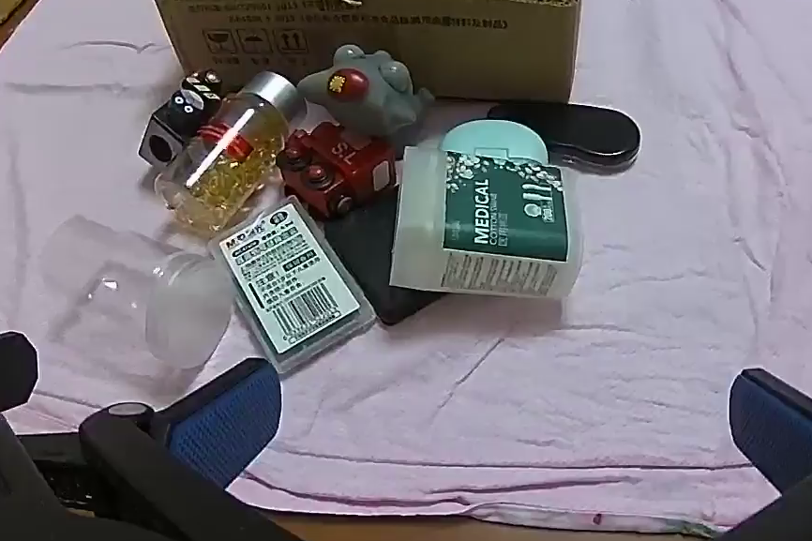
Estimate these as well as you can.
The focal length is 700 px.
Does hugging the right side of the frame give less or more clearance from the pink cloth seen at x=793, y=218 than hugging the left side?
less
If you faced the camera, which of your ears, left or right, would be nearer to the pink cloth seen at x=793, y=218?
left
